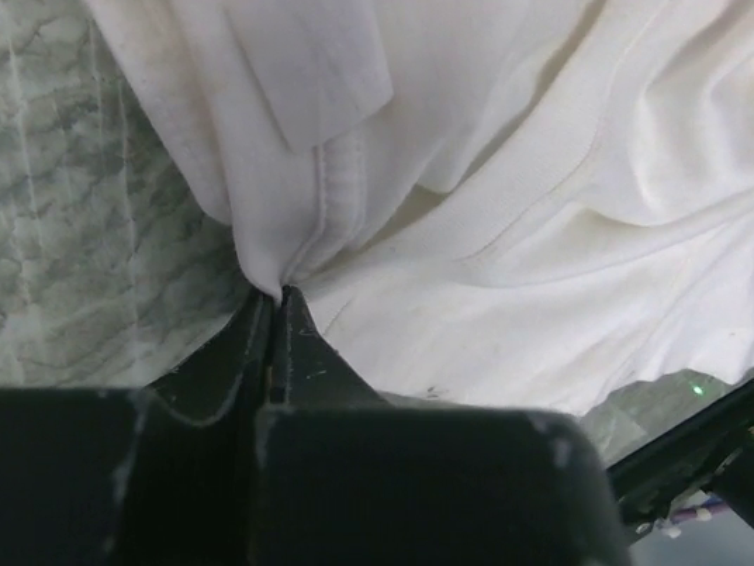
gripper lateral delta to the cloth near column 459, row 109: right 40 millimetres
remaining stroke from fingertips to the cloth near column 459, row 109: 17 millimetres
